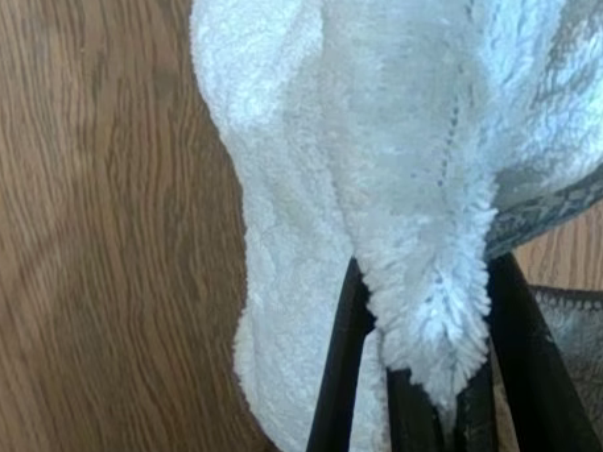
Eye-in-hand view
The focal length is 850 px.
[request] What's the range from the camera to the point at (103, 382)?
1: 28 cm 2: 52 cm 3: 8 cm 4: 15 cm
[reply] 2
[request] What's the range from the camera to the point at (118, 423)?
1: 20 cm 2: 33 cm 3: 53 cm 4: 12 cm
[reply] 3
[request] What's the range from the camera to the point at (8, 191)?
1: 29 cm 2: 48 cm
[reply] 2
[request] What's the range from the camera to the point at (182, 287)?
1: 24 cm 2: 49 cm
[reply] 2
